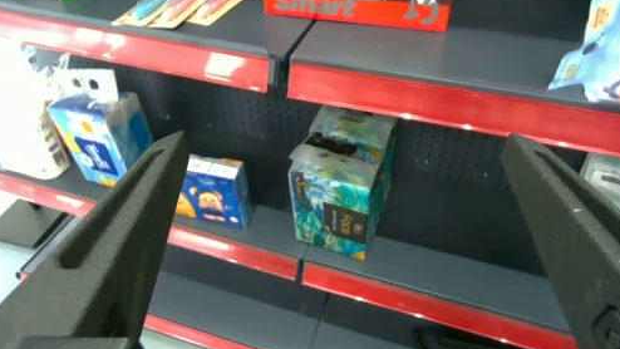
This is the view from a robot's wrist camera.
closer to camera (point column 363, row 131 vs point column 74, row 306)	Point column 74, row 306
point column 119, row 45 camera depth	50.5 centimeters
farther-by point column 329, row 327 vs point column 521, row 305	29.8 centimeters
